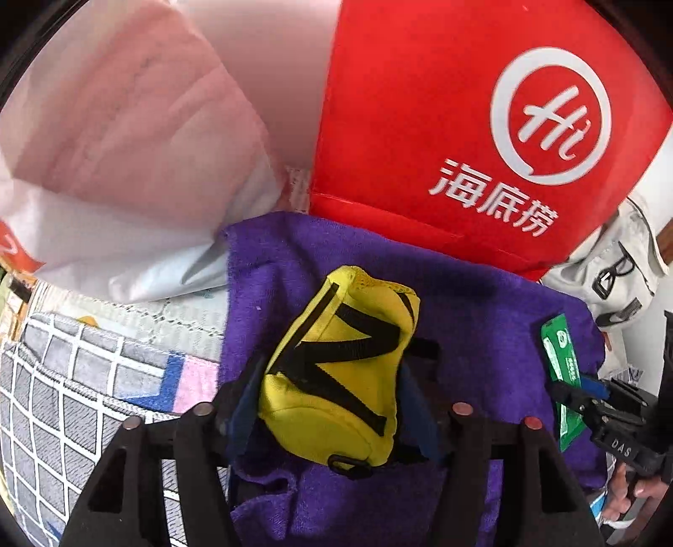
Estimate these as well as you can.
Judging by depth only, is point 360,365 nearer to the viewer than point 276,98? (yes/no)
Yes
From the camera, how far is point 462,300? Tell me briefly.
Estimated at 18.1 centimetres.
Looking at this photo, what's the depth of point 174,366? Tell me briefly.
Approximately 13.3 centimetres.
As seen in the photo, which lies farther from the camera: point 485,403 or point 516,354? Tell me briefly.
Point 516,354 is more distant.
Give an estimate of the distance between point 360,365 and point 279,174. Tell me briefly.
It comes to 12.6 centimetres.
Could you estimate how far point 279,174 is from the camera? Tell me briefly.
Point 279,174 sits about 15.3 centimetres away.
